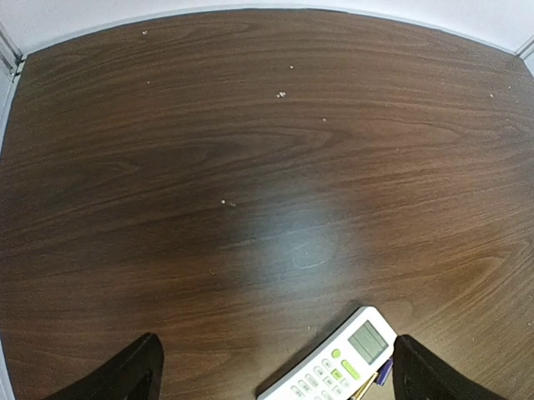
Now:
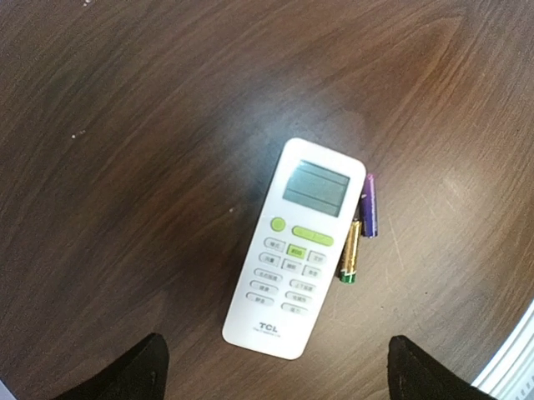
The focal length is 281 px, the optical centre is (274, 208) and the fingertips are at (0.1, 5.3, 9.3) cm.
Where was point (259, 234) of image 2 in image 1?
[322, 354]
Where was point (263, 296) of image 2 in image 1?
[301, 392]
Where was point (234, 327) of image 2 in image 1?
out of view
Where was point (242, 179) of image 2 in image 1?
[326, 313]
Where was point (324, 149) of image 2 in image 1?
[383, 320]
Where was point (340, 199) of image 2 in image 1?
[376, 355]
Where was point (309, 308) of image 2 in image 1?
out of view
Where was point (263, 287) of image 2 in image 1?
[305, 387]
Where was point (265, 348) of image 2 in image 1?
out of view
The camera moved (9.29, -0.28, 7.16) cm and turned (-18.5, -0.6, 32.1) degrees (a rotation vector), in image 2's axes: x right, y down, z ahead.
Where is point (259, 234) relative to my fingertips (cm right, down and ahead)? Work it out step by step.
Match in image 1: (322, 354)
Lens distortion: too large to triangulate
Depth ~ 16.7 cm
Right of the camera = (x - centre x) * depth / focal length = (259 - 274) * 16.7 / 281 = -0.9 cm
Down from the camera = (y - centre y) * depth / focal length = (234 - 208) * 16.7 / 281 = 1.5 cm
Offset = (right, down, depth) - fingertips = (-0.9, 1.5, 16.7) - (0.1, 5.3, 9.3) = (-1.0, -3.8, 7.4) cm
Is that point where the fingertips would close? no
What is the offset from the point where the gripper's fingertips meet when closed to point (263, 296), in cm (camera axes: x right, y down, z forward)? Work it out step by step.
Match in image 1: (301, 392)
Lens distortion: too large to triangulate
Depth ~ 16.7 cm
Right of the camera ~ -0.7 cm
Down from the camera ~ 5.4 cm
Offset = (right, down, depth) - fingertips = (-0.7, 5.4, 16.7) - (0.1, 5.3, 9.3) = (-0.8, 0.1, 7.4) cm
Is that point where the fingertips would close? no
